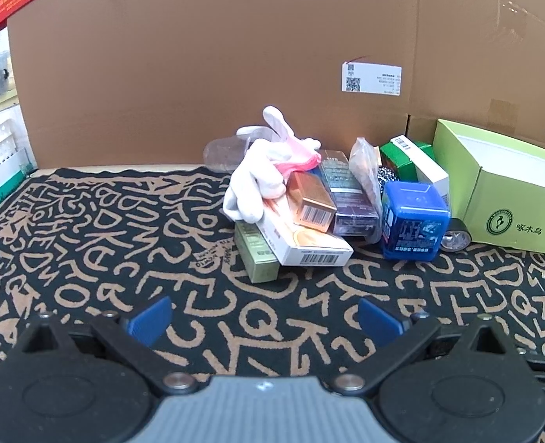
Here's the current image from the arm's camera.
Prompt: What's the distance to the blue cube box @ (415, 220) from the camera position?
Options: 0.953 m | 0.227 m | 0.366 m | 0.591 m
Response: 0.227 m

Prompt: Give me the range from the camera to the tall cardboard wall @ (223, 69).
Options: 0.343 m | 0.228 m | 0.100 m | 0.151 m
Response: 0.343 m

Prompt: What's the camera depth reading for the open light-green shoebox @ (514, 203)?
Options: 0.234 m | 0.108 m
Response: 0.234 m

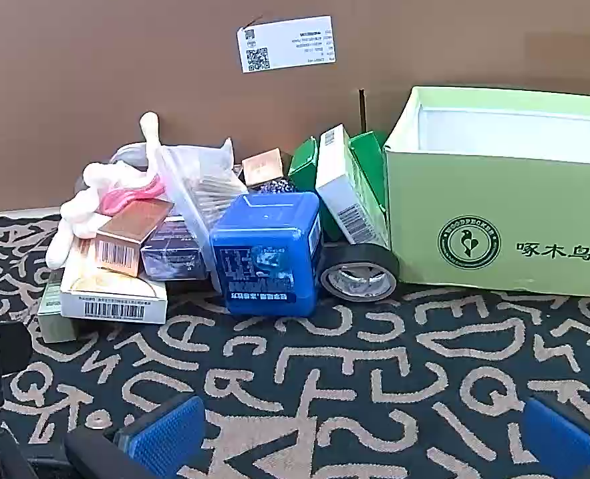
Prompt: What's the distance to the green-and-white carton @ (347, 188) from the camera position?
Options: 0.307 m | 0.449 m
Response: 0.307 m

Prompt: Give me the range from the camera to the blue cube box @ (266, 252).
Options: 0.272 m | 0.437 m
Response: 0.272 m

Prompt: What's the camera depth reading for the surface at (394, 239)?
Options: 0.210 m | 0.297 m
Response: 0.297 m

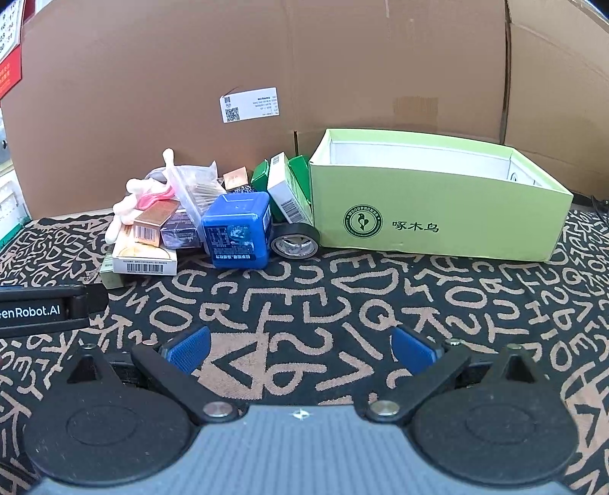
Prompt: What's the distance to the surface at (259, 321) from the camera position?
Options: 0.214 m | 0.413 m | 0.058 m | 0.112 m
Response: 0.214 m

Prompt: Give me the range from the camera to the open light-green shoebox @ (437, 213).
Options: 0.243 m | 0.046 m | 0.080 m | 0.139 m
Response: 0.243 m

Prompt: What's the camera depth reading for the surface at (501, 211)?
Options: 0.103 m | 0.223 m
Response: 0.223 m

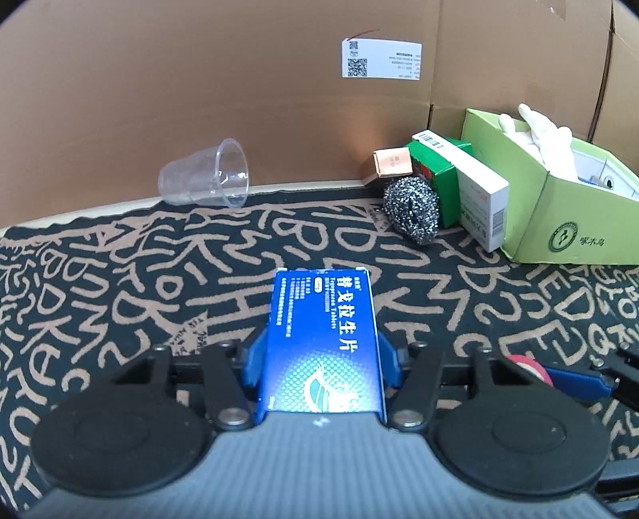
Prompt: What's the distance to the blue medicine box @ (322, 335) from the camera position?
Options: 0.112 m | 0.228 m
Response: 0.112 m

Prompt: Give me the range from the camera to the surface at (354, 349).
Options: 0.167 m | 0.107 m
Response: 0.107 m

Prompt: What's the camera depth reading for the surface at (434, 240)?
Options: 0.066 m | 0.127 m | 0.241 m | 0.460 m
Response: 0.241 m

